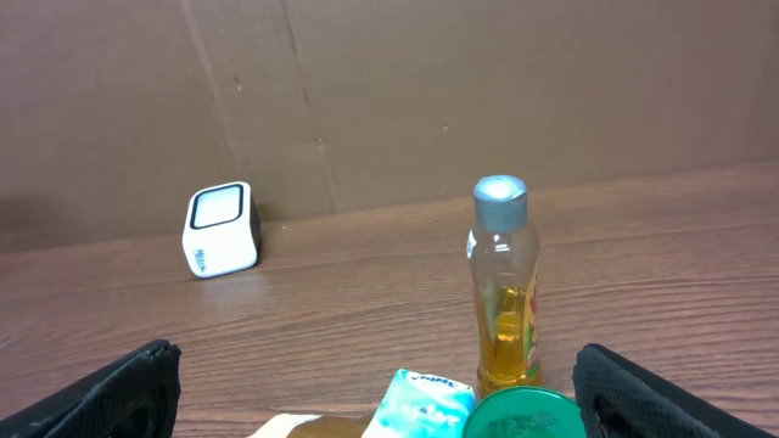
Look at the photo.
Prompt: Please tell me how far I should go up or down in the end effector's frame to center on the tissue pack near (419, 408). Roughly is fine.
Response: You'd move 12 cm down.

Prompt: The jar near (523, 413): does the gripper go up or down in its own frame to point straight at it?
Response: Move down.

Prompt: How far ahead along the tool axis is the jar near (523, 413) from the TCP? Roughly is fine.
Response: The jar near (523, 413) is 6 cm ahead.

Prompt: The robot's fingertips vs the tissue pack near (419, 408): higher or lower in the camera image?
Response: In the camera image, the robot's fingertips appear higher than the tissue pack near (419, 408).

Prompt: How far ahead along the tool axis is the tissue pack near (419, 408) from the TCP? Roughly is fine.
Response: The tissue pack near (419, 408) is 9 cm ahead.

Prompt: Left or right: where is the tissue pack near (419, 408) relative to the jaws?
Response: It's right for the tissue pack near (419, 408).

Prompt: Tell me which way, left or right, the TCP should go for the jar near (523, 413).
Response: Going by the photo, right.

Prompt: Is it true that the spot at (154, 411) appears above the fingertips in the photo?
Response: No.

